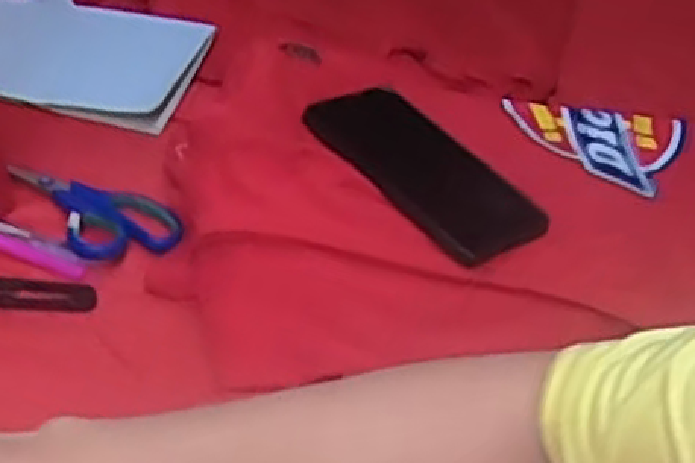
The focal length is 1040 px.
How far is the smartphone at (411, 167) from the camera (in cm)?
67.1
